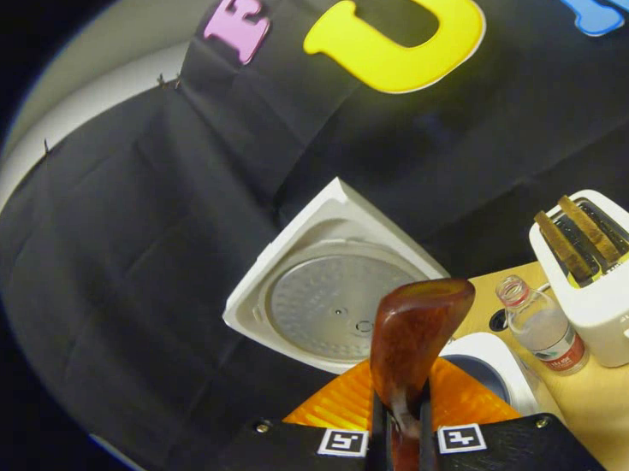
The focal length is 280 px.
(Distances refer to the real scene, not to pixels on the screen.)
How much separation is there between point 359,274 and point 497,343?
0.549 feet

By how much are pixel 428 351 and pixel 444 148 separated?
48.0 cm

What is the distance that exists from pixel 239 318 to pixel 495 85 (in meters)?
0.53

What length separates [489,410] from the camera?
67mm

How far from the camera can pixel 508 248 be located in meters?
0.49

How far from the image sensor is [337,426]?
75mm

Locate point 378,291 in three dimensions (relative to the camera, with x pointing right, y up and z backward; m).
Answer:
(0.062, -0.063, -0.264)

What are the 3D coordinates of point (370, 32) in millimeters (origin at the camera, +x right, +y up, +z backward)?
(63, 426, -370)

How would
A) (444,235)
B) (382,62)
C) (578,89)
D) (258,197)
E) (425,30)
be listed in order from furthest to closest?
(258,197) > (444,235) > (382,62) > (425,30) > (578,89)

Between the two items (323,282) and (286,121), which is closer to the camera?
(323,282)

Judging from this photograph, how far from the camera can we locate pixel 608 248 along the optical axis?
14.7 cm

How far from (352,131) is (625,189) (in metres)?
0.57

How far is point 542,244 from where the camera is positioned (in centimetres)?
25.2

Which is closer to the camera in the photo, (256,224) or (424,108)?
(424,108)

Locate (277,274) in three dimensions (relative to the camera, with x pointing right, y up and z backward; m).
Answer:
(-0.037, -0.043, -0.267)

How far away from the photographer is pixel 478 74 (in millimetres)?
320

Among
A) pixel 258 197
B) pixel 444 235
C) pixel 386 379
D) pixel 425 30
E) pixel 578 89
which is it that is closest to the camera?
pixel 386 379

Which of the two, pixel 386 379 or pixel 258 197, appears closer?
pixel 386 379

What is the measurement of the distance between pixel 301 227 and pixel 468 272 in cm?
51.9

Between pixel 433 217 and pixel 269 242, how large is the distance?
1.445 ft

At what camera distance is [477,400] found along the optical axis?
7.6 cm

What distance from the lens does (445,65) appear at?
342mm

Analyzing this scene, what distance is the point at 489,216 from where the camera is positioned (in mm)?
475
